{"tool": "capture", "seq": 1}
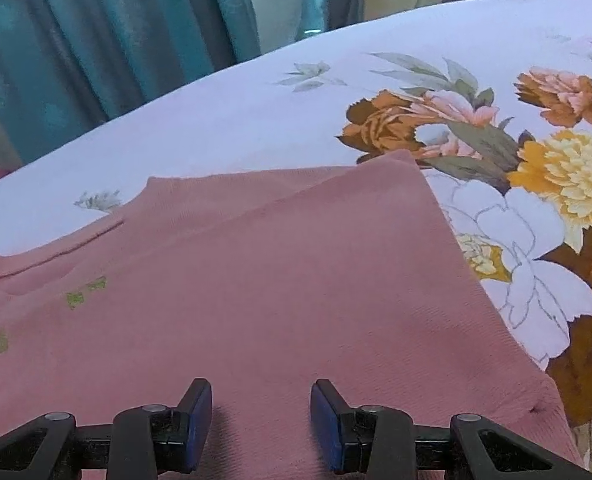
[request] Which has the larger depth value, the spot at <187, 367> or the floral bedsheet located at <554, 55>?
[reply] the floral bedsheet located at <554, 55>
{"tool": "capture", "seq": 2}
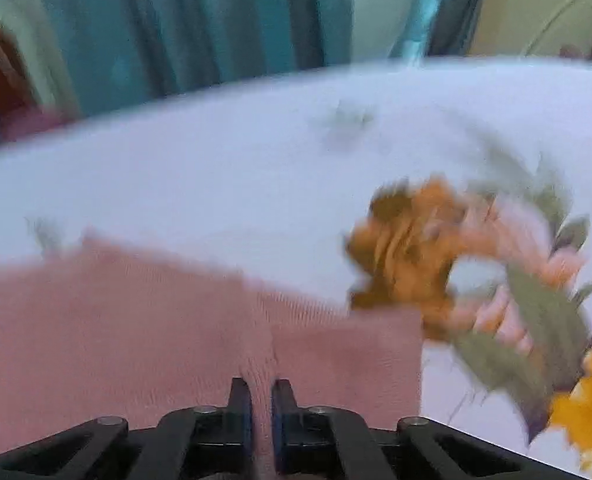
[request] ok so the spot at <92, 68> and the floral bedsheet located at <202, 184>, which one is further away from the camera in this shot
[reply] the spot at <92, 68>
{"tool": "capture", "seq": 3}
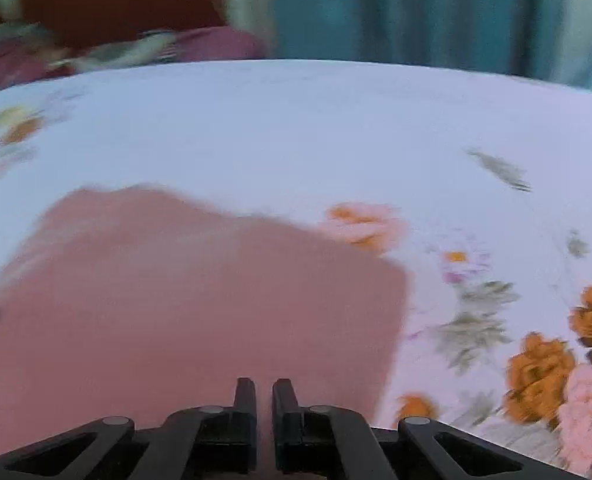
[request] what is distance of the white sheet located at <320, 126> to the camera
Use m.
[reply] roughly 0.347 m
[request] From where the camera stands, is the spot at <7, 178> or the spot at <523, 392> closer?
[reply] the spot at <523, 392>
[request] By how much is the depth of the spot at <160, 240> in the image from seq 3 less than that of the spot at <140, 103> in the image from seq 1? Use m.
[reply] 1.048 m
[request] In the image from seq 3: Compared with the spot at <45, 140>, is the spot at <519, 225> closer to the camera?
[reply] yes
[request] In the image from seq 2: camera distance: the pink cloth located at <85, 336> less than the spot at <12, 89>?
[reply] yes
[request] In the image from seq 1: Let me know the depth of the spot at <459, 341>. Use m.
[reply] roughly 0.185 m
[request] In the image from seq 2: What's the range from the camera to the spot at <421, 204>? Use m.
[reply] roughly 0.244 m
